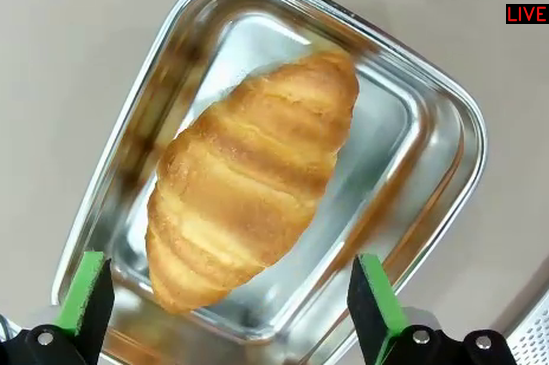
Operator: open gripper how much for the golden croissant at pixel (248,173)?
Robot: 6.5 cm
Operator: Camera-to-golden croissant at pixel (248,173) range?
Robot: 16.6 cm
